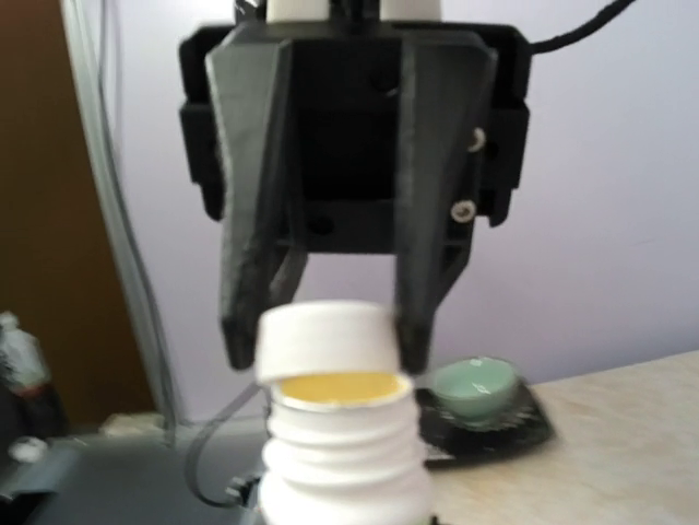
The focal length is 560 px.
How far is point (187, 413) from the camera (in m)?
0.881
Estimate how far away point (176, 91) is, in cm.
76.1
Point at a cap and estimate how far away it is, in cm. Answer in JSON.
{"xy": [327, 338], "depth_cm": 8.6}
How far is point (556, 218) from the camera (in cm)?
79.8
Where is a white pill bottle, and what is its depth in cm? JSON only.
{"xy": [344, 459], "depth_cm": 7.5}
